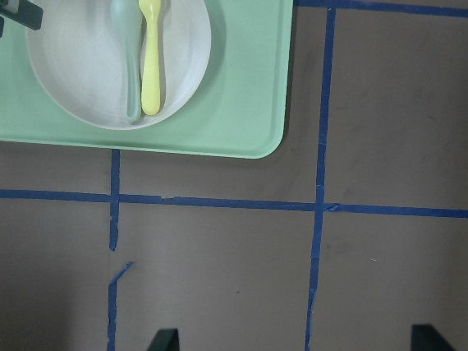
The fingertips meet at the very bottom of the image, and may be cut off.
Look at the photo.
Operator: How close are the fingertips to the plate seen at column 75, row 53, distance-wise? Tell me briefly.
Robot: 41.7 cm, roughly.
